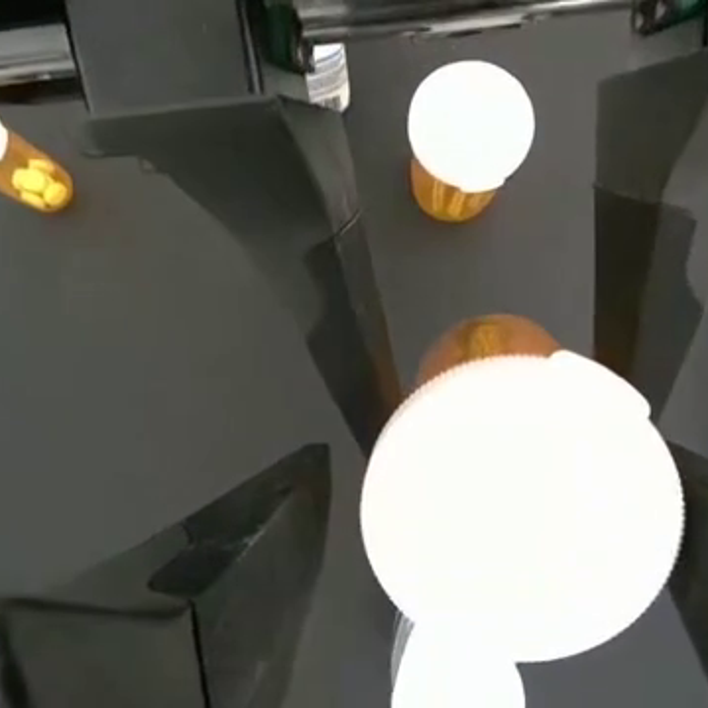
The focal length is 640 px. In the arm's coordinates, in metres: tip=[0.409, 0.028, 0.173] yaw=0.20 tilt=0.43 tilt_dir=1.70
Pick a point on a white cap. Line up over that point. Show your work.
White cap: pixel (522, 500)
Going straight down, the gripper lands at: (483, 465)
Offset right in the picture ≈ 0.004 m
Offset up in the picture ≈ -0.003 m
Picture right, in the arm's axes = (cos(yaw), sin(yaw)) = (cos(0.20), sin(0.20)) = (0.980, 0.199)
Picture up, in the arm's axes = (-sin(yaw), cos(yaw)) = (-0.199, 0.980)
Move = offset right · picture right + offset up · picture up = 0.004 · (0.980, 0.199) + (-0.003) · (-0.199, 0.980) = (0.005, -0.002) m
New position = tip + move = (0.409, 0.028) + (0.005, -0.002) = (0.414, 0.026) m
Distance to move = √(0.005² + (-0.002)²) = 0.005 m
Lined up already (within 0.02 m)? 0.005 < 0.02, so yes
